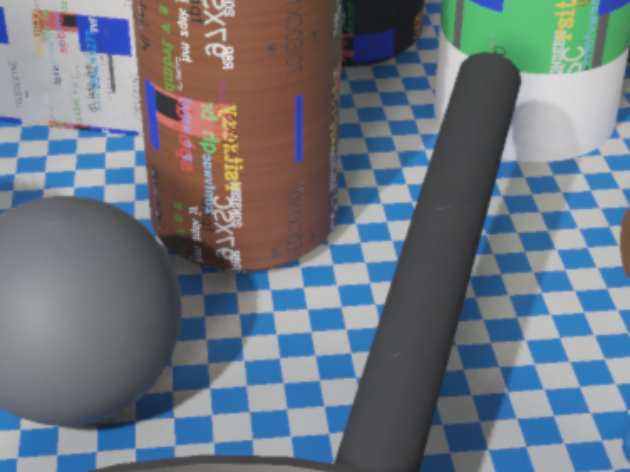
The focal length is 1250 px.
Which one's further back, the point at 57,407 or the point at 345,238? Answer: the point at 345,238
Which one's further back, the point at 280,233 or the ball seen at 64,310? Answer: the point at 280,233
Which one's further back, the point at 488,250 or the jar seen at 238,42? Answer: the point at 488,250
